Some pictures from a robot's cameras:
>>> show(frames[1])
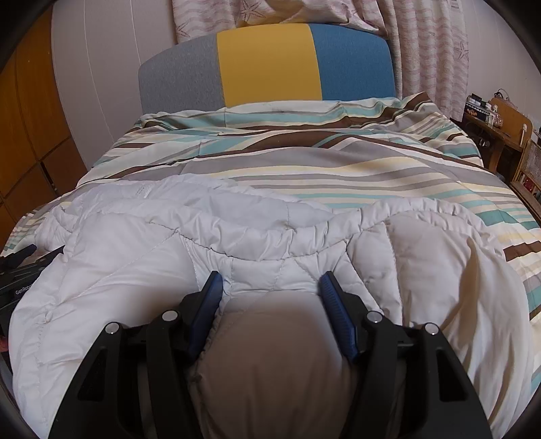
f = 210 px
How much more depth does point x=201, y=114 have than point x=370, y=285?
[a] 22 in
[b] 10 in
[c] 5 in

a

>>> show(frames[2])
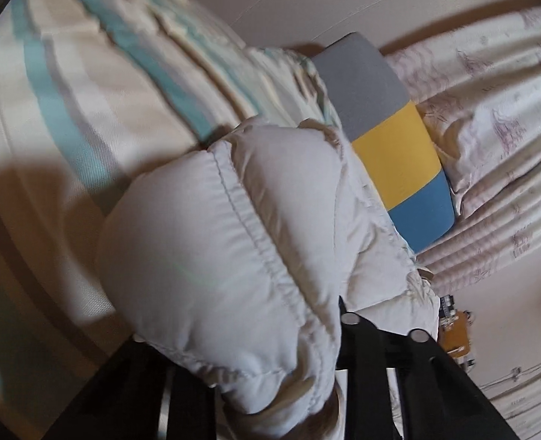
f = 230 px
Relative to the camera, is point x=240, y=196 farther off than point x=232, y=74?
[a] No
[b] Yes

a

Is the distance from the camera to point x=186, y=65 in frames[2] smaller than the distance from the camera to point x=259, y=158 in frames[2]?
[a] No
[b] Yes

a

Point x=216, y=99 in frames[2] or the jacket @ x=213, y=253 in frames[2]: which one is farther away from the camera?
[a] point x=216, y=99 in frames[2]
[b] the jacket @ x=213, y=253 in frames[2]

a

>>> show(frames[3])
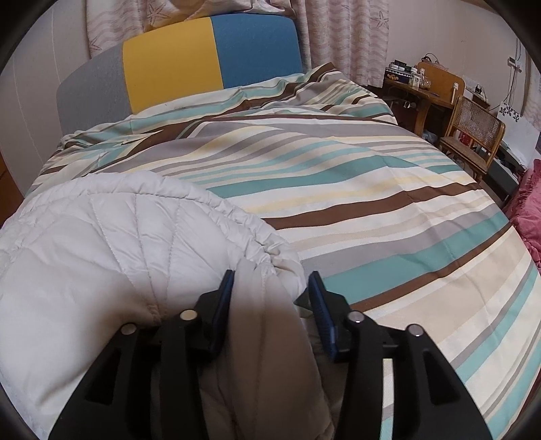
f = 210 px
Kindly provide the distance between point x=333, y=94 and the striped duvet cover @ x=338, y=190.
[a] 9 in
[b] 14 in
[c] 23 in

c

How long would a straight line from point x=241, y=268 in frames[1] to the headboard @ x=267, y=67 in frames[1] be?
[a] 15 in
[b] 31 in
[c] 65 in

b

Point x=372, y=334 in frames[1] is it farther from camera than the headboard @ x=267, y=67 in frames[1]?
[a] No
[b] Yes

a

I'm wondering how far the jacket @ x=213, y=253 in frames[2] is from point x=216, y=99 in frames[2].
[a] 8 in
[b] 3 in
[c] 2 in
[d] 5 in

a

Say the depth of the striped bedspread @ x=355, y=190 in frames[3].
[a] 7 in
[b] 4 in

a

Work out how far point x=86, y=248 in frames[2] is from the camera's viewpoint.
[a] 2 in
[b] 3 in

b

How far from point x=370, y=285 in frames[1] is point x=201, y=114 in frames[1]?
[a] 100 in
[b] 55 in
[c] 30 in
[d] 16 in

c

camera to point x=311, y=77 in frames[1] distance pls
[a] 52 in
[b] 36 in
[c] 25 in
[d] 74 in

c

